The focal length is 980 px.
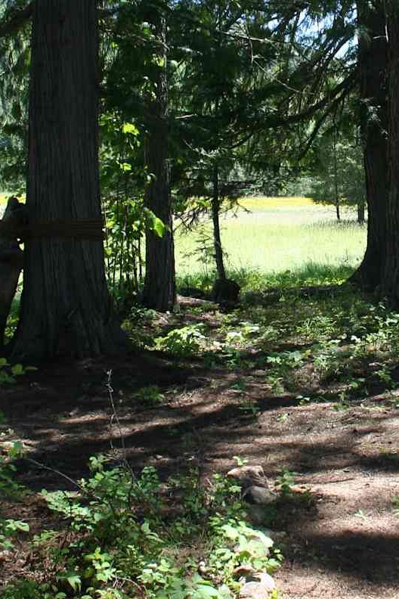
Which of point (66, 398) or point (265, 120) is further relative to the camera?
point (265, 120)

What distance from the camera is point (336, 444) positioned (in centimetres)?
707

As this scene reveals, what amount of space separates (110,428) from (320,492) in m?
1.88

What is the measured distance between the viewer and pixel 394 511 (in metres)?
5.65

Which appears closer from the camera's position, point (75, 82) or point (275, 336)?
point (75, 82)

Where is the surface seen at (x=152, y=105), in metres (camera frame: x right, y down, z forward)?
(-0.53, -2.21, 11.20)

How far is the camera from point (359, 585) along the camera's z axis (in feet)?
15.6

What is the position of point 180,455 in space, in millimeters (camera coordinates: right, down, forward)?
(-115, 1048, 6720)

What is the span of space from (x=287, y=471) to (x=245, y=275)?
12.7 m

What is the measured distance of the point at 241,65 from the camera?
886 centimetres

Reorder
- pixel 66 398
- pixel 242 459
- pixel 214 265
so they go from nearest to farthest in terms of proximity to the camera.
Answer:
1. pixel 242 459
2. pixel 66 398
3. pixel 214 265

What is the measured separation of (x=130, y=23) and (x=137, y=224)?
2.89 metres

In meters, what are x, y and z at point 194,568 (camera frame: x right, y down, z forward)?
(-0.01, 1.25, 4.65)

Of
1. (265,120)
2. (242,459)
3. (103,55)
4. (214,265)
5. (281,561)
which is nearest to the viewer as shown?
(281,561)

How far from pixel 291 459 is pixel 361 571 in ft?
6.09

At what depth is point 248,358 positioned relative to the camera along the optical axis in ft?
33.5

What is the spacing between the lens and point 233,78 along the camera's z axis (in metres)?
9.70

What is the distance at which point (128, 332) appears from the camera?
11321mm

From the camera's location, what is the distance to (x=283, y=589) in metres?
4.73

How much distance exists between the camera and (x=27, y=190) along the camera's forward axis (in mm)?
9590

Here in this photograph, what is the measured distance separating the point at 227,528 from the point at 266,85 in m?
8.37

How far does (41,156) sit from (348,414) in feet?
12.2
